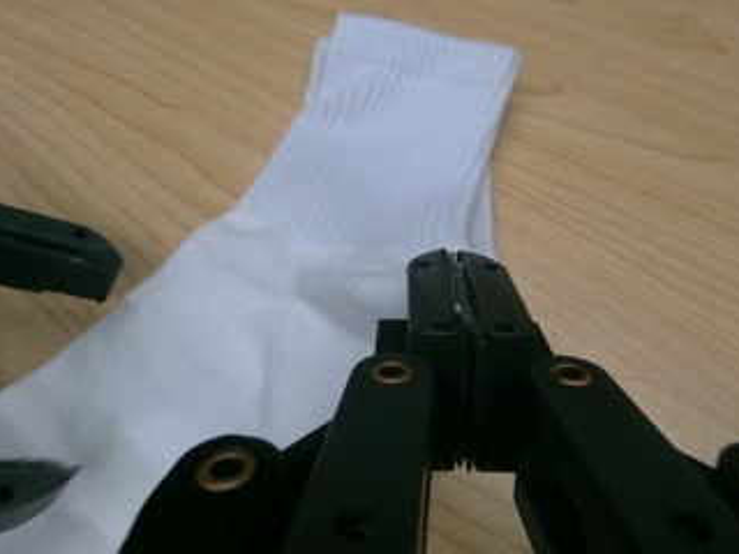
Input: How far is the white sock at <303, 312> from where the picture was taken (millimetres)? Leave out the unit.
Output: 139
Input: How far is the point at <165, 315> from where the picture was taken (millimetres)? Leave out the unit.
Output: 150
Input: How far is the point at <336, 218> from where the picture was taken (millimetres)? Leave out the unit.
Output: 164
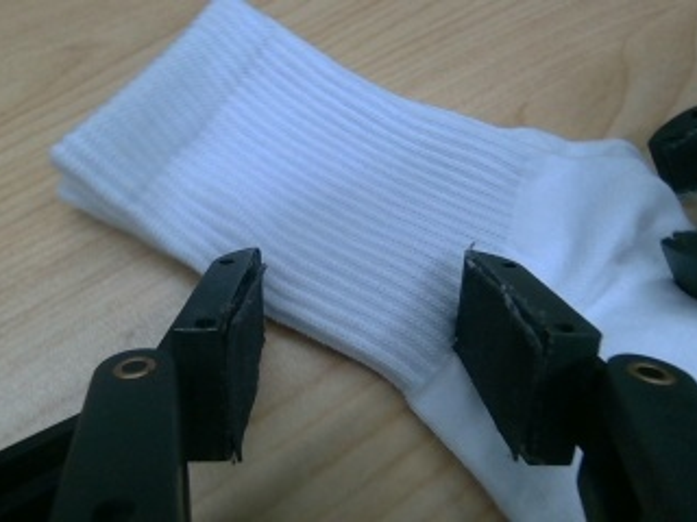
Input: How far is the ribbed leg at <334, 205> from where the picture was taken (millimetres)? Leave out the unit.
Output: 105
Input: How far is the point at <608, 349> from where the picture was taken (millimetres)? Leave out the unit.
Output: 96
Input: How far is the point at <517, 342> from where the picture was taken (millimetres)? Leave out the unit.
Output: 75
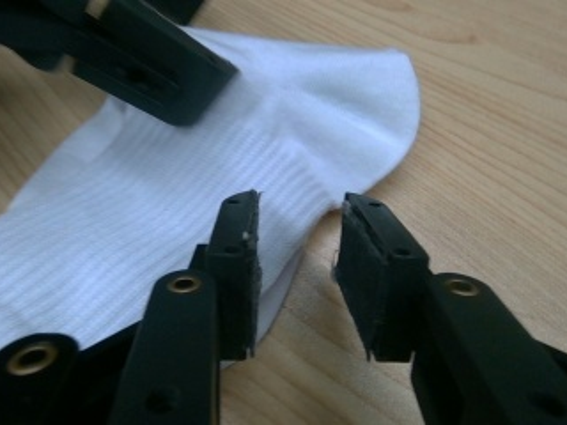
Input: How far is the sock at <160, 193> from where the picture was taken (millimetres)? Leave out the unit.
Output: 134
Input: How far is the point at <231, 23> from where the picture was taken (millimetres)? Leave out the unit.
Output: 177
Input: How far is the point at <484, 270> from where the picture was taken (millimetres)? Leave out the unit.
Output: 122
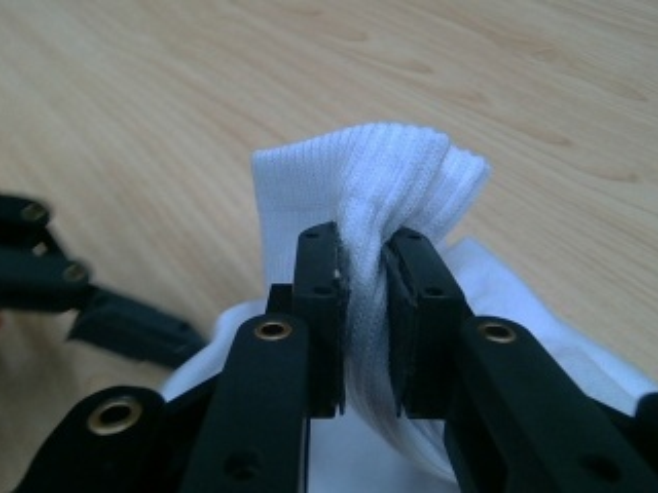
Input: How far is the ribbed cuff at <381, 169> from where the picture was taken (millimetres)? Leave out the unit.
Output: 117
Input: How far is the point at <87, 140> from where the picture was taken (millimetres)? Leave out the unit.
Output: 228
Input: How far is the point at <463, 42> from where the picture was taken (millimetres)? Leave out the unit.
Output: 269
